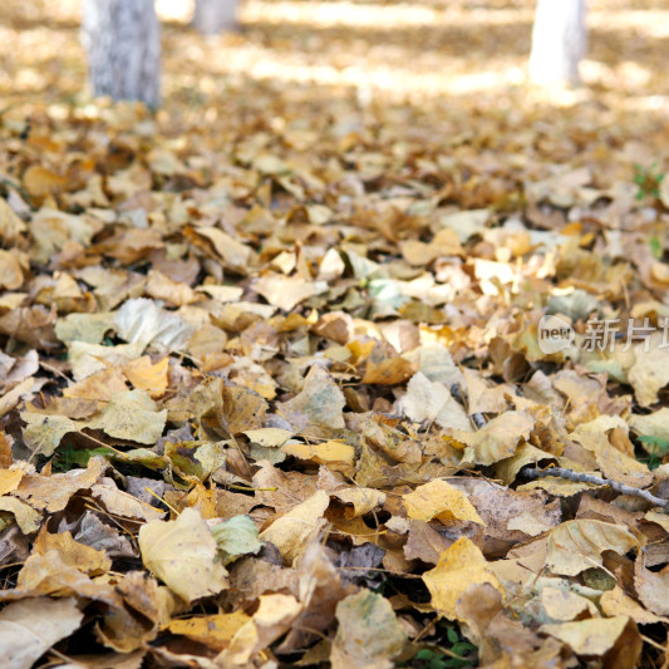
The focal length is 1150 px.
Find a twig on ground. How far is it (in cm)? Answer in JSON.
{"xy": [611, 485], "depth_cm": 75.1}
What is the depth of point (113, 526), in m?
0.706
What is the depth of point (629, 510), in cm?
75.7
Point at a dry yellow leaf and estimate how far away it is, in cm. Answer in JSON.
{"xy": [585, 545], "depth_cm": 69.8}
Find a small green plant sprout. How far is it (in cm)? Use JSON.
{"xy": [446, 653], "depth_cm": 63.8}
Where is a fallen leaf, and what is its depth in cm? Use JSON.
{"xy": [183, 555], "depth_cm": 65.1}
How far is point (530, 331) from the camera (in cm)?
93.1
